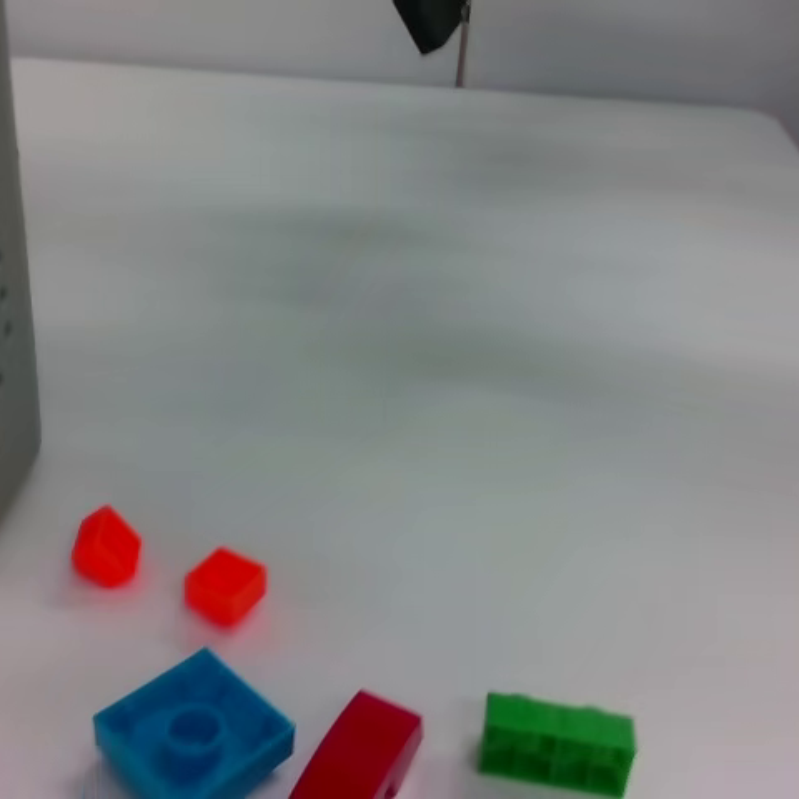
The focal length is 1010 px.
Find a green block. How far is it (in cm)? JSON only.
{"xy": [536, 741], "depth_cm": 21.9}
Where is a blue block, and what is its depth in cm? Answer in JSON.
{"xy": [195, 736], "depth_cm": 22.4}
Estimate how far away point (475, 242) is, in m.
0.494
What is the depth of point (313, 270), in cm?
46.2
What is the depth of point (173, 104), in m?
0.703
